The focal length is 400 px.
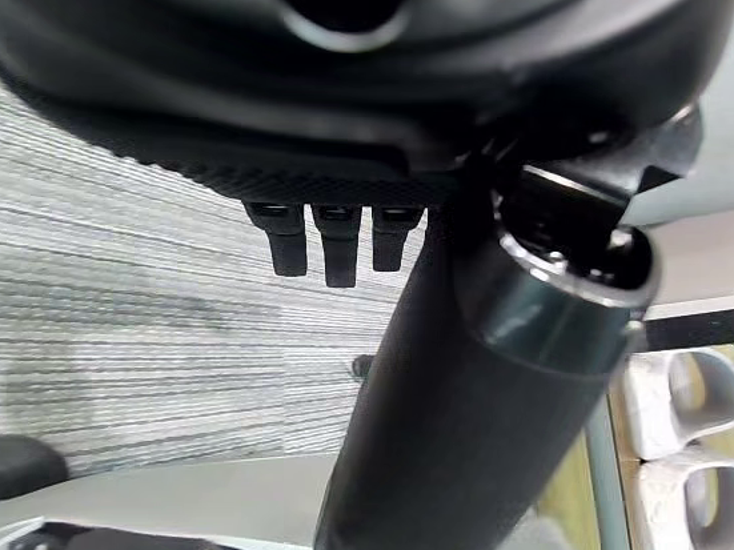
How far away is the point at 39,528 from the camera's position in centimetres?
17.8

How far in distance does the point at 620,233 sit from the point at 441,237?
28mm

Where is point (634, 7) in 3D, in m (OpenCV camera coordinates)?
(0.029, -0.029, 0.042)

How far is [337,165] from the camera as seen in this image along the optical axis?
64 millimetres

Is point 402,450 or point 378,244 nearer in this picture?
point 402,450

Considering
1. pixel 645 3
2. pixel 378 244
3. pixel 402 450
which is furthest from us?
pixel 378 244

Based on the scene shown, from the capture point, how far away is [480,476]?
0.06 metres

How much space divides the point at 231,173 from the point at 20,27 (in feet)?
0.10

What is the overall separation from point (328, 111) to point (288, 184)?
25 mm

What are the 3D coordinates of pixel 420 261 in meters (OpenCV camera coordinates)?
(0.009, -0.002, 0.066)

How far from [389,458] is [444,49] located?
6.0cm

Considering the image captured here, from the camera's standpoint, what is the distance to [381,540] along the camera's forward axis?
0.237ft

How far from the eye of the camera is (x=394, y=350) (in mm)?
66

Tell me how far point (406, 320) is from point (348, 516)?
1.62 inches

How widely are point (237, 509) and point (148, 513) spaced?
0.140ft

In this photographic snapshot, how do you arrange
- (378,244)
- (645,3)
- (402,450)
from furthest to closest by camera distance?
(378,244) > (402,450) > (645,3)

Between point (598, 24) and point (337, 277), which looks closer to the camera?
point (598, 24)

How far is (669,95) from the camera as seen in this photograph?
53 mm

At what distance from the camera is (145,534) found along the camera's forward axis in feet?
0.58

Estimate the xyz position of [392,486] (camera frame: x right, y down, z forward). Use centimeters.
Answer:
(0.4, 3.6, 6.7)

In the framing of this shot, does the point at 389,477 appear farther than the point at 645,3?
Yes

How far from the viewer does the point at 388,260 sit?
18.2 centimetres

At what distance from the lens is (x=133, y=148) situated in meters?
0.06
